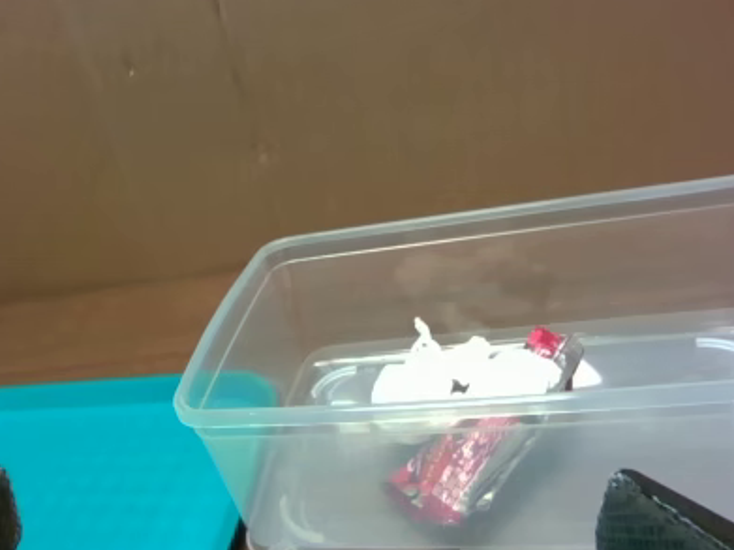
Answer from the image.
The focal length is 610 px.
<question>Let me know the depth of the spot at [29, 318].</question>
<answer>648 millimeters.</answer>
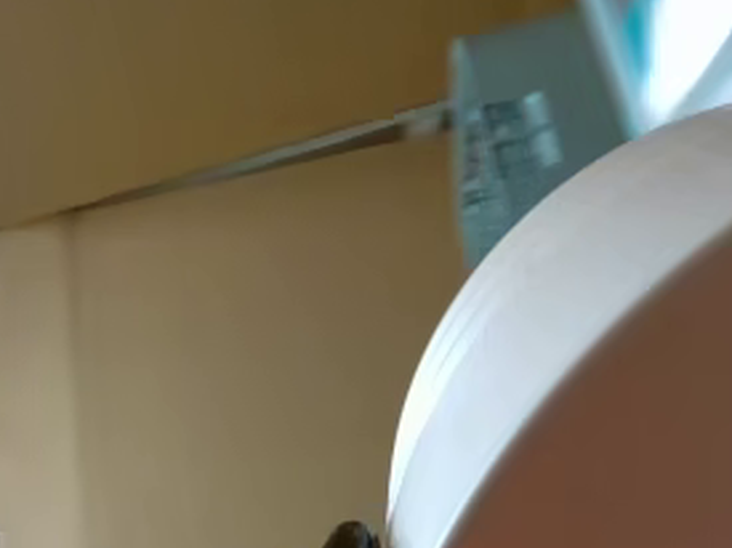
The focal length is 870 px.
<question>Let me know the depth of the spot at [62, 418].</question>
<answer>1259 millimeters.</answer>
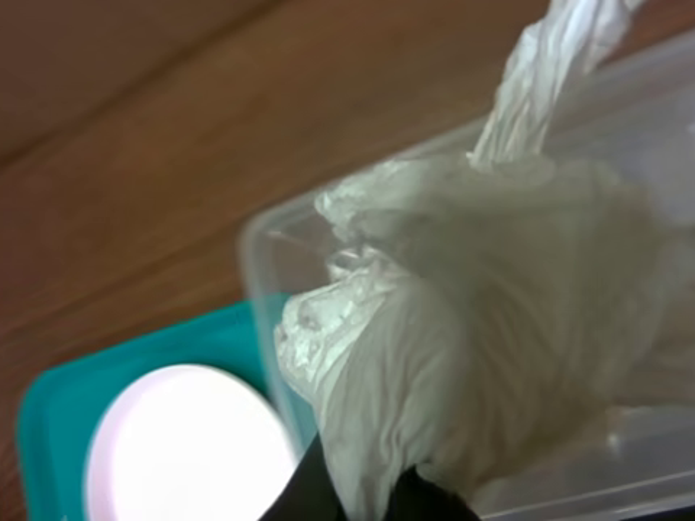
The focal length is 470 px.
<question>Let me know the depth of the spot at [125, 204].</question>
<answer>424 millimeters.</answer>
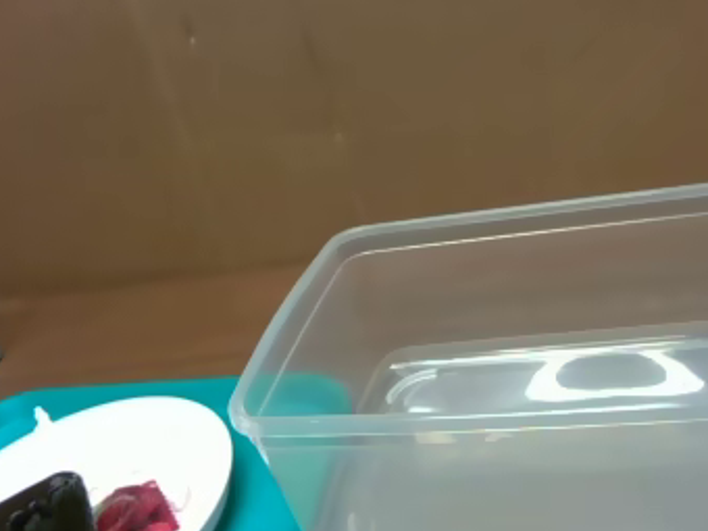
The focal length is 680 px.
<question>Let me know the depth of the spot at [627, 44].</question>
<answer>525 millimeters.</answer>
